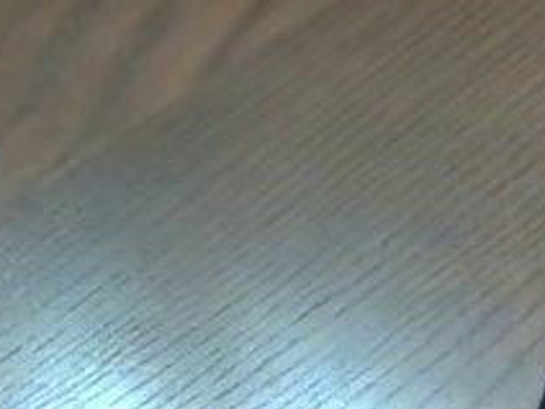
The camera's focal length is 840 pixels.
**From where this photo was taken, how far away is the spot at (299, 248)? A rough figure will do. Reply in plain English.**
The range from the camera to the spot at (299, 248) is 29 cm.

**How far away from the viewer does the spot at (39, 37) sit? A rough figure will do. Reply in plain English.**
The spot at (39, 37) is at a depth of 26 cm.

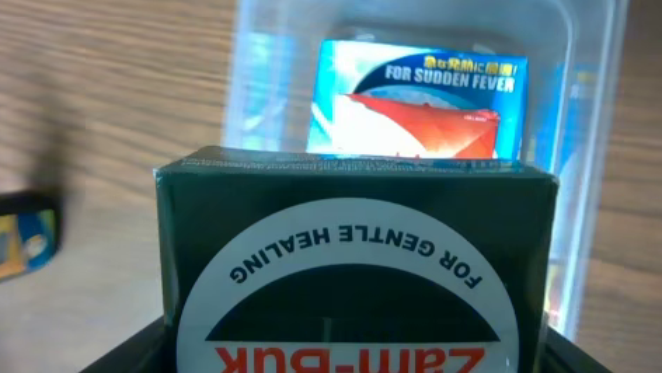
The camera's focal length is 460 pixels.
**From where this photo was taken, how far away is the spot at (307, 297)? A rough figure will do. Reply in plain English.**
The range from the camera to the spot at (307, 297) is 7 cm.

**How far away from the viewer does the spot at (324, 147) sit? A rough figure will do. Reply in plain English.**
The spot at (324, 147) is at a depth of 23 cm.

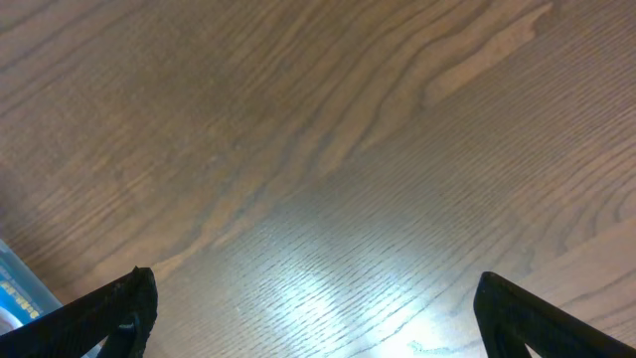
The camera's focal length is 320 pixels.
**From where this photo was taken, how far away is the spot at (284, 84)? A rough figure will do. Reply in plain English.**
The range from the camera to the spot at (284, 84) is 26 cm.

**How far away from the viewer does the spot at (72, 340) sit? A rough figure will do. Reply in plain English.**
The spot at (72, 340) is at a depth of 6 cm.

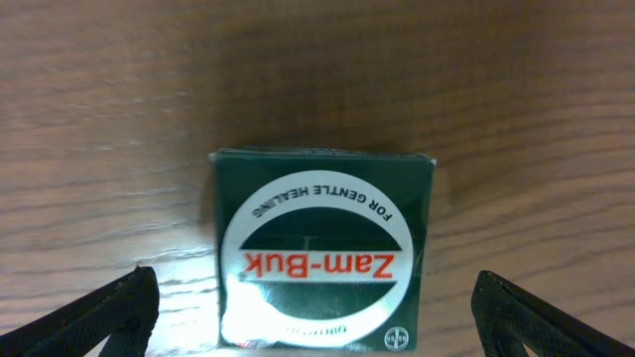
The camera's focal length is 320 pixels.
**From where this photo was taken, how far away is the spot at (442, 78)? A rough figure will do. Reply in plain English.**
The range from the camera to the spot at (442, 78) is 11 cm.

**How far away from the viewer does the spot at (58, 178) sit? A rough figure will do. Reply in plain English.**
The spot at (58, 178) is at a depth of 11 cm.

